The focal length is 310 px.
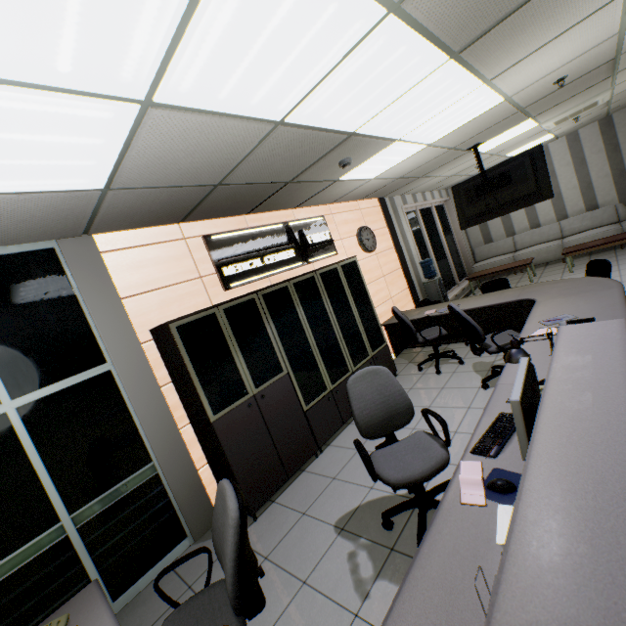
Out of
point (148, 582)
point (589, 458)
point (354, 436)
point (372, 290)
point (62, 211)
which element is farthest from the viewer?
point (372, 290)

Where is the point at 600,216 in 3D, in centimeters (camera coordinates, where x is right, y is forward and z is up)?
(782, 852, 262)

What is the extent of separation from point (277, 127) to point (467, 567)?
2.90 meters

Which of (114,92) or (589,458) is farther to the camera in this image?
(114,92)

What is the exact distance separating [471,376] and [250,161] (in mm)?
3997

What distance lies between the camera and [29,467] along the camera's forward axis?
8.38ft

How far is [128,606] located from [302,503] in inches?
67.2

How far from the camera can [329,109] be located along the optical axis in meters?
2.44

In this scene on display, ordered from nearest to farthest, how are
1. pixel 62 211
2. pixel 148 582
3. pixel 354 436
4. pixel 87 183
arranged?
pixel 87 183 → pixel 62 211 → pixel 148 582 → pixel 354 436

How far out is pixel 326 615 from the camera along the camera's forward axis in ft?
6.81

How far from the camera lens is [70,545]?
2.63 m

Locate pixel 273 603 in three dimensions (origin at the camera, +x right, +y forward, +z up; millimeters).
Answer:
(-290, 2295, -2126)

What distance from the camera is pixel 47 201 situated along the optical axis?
2238 millimetres

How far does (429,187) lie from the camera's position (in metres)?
8.52

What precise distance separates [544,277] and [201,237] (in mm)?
8555

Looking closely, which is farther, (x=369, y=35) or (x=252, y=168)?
(x=252, y=168)

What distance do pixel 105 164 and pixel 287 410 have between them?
114 inches

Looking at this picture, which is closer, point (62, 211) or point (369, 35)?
point (369, 35)

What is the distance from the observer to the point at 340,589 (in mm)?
2209

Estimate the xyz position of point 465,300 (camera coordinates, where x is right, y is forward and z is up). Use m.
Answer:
(2.71, 5.59, 0.22)

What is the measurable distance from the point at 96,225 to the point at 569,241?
10.8 metres

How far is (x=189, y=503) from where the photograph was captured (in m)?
3.27

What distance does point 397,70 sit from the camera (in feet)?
7.45
